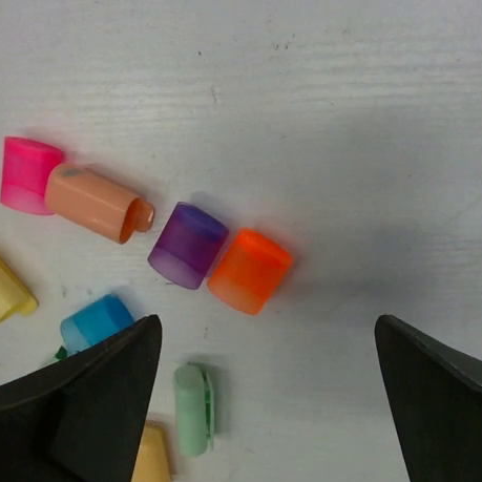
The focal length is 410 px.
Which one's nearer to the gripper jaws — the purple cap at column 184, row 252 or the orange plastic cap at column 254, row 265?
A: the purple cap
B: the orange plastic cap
B
